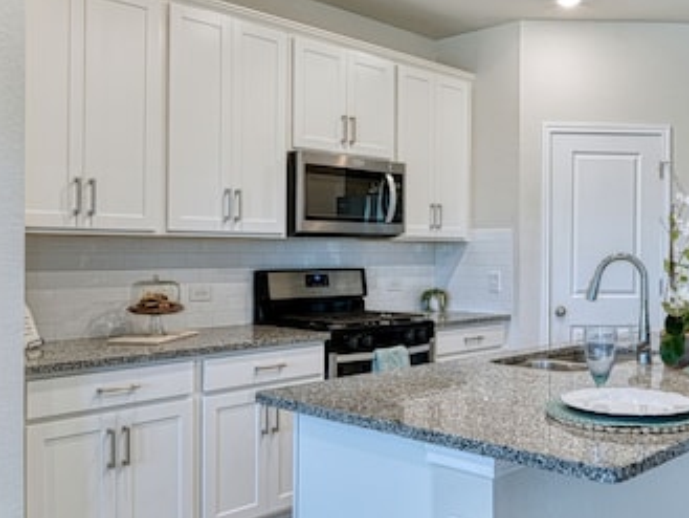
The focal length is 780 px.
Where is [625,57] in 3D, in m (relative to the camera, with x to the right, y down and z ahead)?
(1.71, -1.23, 4.56)

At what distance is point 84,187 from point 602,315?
9.54ft

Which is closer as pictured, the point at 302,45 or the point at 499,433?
the point at 499,433

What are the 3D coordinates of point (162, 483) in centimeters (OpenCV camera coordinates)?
(-68, 86, 316)

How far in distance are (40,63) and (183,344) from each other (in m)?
1.17

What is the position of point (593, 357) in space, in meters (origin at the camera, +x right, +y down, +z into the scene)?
(0.64, 0.25, 1.94)

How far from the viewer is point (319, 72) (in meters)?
3.99

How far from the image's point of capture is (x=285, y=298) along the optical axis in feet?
13.6

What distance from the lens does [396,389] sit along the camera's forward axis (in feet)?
6.88

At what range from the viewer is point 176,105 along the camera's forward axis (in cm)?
347

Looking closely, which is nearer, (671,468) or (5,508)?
(671,468)

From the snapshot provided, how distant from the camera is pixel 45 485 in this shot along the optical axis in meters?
2.86

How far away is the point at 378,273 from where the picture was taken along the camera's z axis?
15.5ft

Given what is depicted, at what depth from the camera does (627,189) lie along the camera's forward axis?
4.55m

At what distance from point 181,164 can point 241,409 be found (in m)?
1.07

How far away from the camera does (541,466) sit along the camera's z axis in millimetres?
1386

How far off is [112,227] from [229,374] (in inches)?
29.5

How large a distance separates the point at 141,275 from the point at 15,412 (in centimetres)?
116

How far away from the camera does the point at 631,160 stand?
455 cm

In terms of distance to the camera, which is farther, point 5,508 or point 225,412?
point 225,412

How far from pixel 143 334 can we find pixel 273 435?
719mm

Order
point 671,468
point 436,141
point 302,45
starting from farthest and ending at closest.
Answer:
point 436,141 → point 302,45 → point 671,468

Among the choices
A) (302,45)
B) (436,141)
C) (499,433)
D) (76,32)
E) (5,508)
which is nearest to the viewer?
(499,433)
